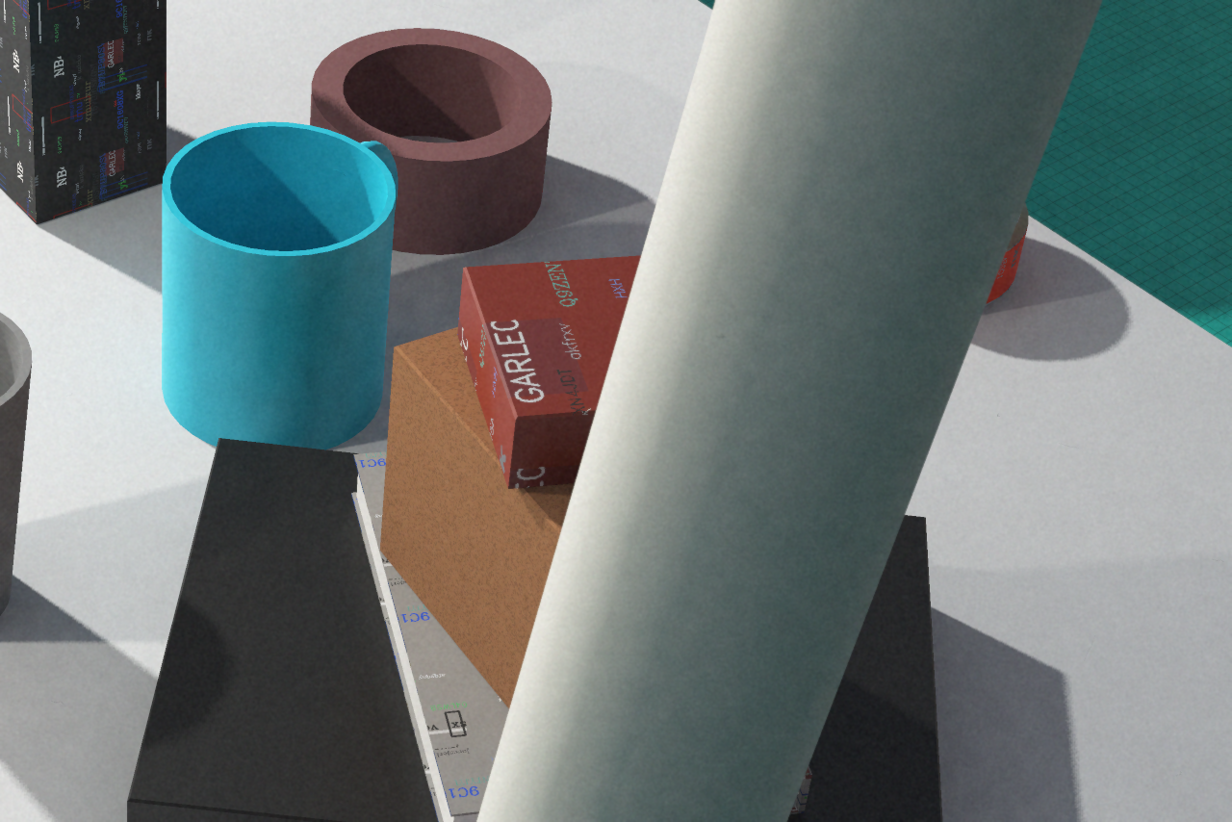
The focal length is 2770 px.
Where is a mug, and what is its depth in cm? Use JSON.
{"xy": [276, 310], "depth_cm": 101.5}
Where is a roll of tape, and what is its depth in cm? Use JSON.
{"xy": [449, 106], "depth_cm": 122.8}
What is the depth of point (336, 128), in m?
1.15
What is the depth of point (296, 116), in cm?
124.0
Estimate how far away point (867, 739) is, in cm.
92.1
